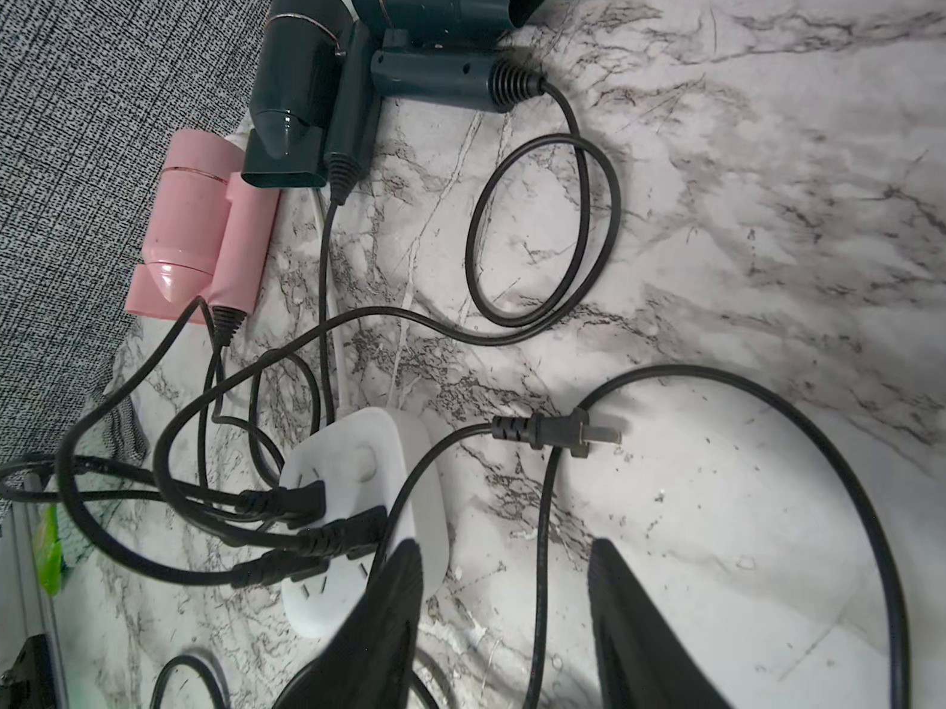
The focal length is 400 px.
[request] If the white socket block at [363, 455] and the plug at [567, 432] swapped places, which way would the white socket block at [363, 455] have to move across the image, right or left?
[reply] right
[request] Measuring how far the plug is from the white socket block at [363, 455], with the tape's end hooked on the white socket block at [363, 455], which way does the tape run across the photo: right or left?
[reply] right
